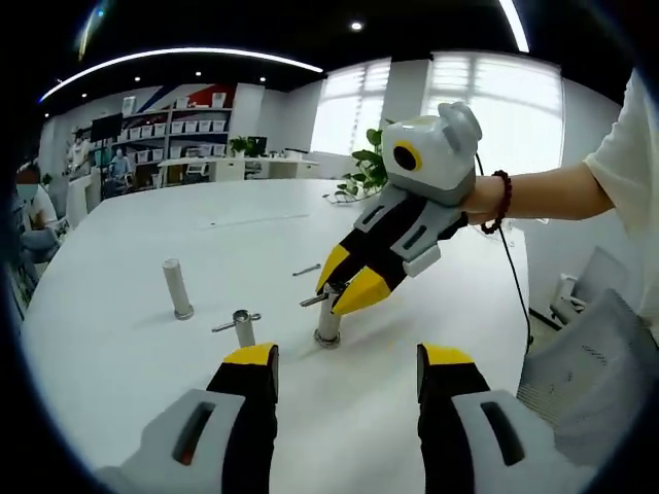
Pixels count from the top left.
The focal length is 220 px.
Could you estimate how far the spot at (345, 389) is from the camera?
Looks like 16.1 cm.
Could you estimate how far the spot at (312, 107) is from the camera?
Looks like 402.5 cm.
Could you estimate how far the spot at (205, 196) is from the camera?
Looks like 63.1 cm.
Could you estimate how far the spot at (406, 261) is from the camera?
Looks like 16.1 cm.
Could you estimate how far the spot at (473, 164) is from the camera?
Looks like 14.8 cm.
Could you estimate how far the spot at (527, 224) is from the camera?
Looks like 161.2 cm.
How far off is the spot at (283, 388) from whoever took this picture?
About 15.1 cm.
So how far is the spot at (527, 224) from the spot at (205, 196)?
253.6 cm
